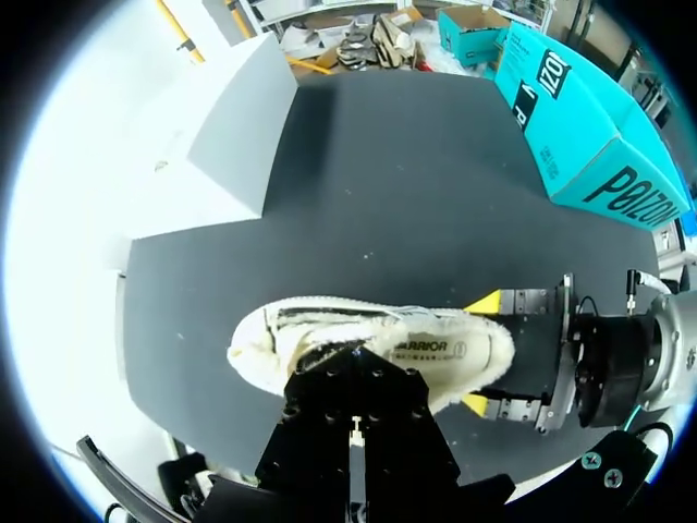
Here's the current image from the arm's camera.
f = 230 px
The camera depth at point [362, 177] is 26 centimetres.
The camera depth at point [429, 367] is 19 centimetres.
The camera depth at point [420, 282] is 23 centimetres.
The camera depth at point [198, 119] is 15 centimetres.
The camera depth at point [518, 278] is 21 centimetres.
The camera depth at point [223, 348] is 24 centimetres.
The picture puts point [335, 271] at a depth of 24 centimetres.
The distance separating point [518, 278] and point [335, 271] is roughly 21 centimetres.
